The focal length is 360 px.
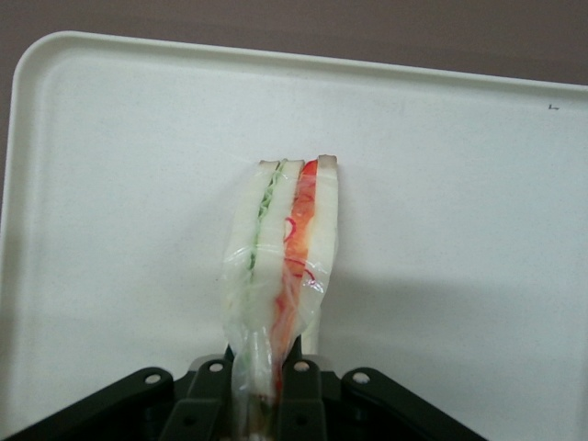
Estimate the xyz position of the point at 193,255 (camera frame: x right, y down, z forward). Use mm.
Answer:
(-64, 19, 221)

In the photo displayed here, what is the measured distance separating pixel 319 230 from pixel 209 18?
0.520 feet

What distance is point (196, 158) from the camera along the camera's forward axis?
8.64 inches

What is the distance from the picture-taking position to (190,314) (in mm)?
221

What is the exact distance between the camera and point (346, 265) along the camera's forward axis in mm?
220

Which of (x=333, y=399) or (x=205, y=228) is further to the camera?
(x=205, y=228)

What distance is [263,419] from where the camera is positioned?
4.50 inches

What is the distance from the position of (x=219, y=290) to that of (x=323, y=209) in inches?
3.78

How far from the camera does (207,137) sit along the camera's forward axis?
0.22m

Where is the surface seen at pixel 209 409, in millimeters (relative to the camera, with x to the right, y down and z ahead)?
(-22, 47, 90)

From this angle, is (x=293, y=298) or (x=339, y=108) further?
(x=339, y=108)

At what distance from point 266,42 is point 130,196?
0.13 meters

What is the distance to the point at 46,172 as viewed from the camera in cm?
22.0

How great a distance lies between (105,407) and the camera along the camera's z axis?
0.10 metres

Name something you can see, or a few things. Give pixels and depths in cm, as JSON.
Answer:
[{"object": "sandwich", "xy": [282, 249], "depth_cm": 14.5}]

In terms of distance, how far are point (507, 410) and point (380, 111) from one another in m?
0.20

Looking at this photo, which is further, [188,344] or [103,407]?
[188,344]

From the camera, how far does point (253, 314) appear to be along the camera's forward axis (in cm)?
13.1
